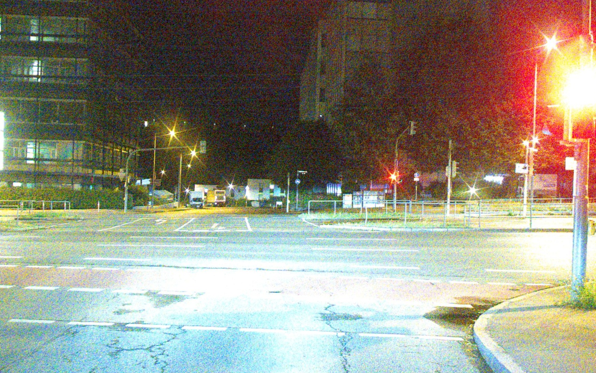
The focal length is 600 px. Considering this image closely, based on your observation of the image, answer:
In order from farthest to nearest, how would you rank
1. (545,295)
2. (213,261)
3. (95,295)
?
(213,261), (545,295), (95,295)

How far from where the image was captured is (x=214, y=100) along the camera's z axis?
27583mm

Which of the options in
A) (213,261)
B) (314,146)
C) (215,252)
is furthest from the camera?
(314,146)

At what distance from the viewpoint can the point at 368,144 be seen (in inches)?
2151

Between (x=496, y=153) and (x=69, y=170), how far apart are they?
39807 millimetres

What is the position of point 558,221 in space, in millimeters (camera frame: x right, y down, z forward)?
(12338, 1583, 28895)

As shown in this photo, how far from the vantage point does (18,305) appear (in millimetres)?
7913

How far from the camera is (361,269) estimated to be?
12.8 m

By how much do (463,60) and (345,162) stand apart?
13590mm

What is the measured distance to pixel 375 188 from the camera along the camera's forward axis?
63.8 meters

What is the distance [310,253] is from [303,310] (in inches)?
292

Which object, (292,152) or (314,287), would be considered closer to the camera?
(314,287)

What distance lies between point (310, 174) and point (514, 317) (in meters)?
50.5

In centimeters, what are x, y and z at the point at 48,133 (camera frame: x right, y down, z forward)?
(-2407, -485, 5762)

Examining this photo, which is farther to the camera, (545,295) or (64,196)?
(64,196)

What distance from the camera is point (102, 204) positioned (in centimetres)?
5515

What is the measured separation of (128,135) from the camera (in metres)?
72.2

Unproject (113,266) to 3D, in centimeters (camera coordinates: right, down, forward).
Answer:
(-378, 156, 1226)

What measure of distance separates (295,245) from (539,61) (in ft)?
132

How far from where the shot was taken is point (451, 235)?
21562 mm

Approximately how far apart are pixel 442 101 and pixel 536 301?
46.1m

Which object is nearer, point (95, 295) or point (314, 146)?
point (95, 295)

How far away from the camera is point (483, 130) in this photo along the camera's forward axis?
169ft
